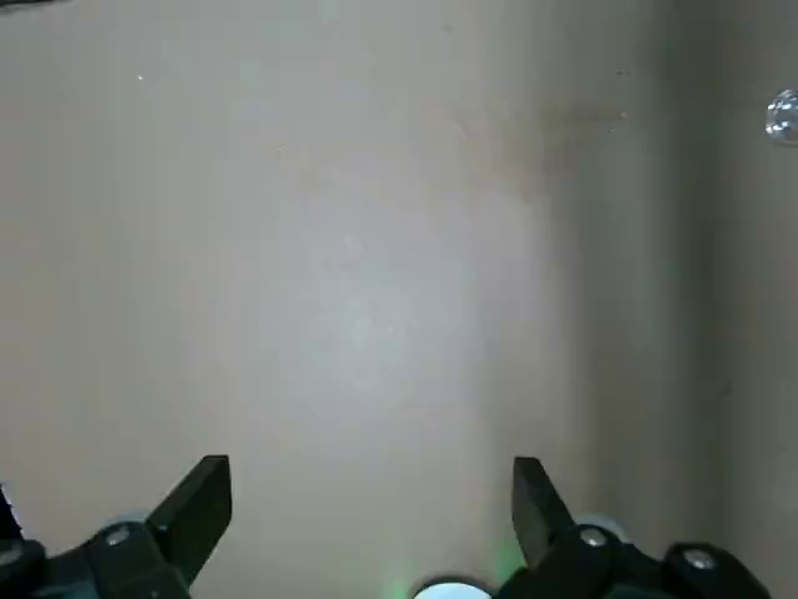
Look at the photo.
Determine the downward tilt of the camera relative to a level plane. Roughly 75°
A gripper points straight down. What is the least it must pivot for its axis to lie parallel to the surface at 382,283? Roughly 90°
